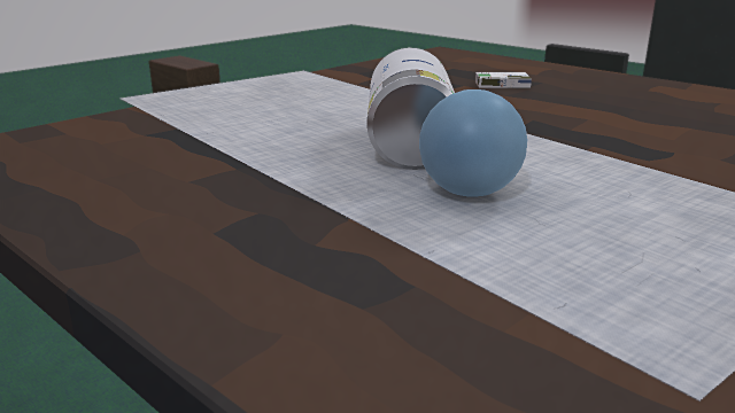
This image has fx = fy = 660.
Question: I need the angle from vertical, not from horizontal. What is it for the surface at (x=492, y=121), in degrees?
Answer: 40

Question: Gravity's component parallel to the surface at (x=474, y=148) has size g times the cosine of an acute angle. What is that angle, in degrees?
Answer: 13

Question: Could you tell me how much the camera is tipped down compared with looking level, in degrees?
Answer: 23

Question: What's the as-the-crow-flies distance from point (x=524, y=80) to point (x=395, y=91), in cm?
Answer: 30.3

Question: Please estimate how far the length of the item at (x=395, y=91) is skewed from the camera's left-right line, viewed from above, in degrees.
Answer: 88

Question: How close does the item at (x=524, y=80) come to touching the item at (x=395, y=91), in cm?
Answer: 15.1

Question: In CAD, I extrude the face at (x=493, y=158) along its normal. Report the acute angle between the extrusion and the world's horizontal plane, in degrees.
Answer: 1

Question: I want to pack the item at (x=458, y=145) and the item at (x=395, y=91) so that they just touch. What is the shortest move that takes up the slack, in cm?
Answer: 0.6

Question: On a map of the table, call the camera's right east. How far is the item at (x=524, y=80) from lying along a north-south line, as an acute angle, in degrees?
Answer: 89

